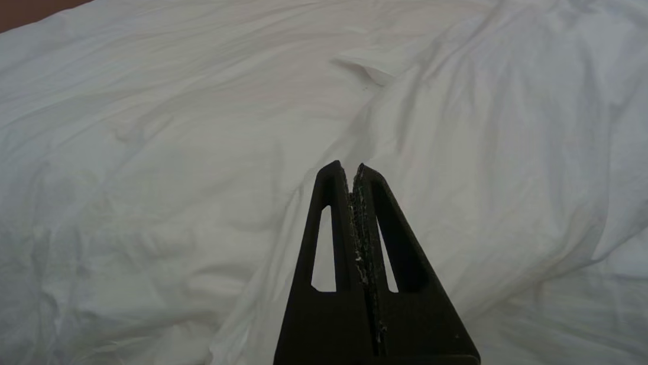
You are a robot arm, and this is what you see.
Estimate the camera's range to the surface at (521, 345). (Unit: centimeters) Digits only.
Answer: 43.8
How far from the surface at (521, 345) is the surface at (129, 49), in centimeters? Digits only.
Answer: 76.2
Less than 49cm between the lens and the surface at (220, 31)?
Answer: No
